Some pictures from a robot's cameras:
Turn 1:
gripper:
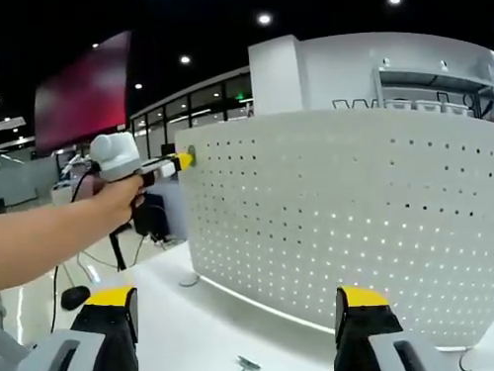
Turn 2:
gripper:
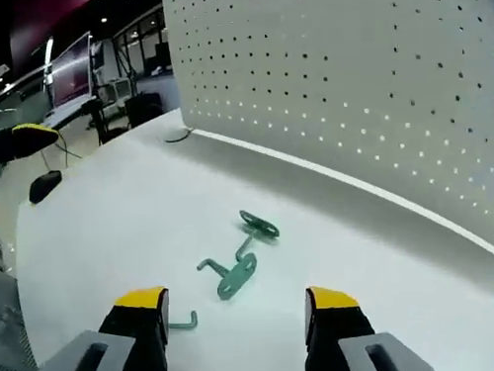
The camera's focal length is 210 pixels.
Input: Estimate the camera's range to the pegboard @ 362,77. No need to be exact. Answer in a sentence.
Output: It's about 18 cm away.
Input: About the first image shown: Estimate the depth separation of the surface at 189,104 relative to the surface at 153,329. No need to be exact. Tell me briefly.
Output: By about 411 cm.
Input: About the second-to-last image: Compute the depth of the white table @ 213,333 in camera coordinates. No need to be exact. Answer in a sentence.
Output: I'd estimate 32 cm.
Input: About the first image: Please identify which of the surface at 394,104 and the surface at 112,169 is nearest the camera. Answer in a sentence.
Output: The surface at 112,169 is closer.
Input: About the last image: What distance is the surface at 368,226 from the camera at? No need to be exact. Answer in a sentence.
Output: I'd estimate 20 cm.
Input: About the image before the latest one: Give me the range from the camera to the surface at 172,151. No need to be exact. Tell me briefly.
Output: Approximately 289 cm.
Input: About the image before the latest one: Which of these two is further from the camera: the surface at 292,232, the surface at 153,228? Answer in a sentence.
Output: That's the surface at 153,228.
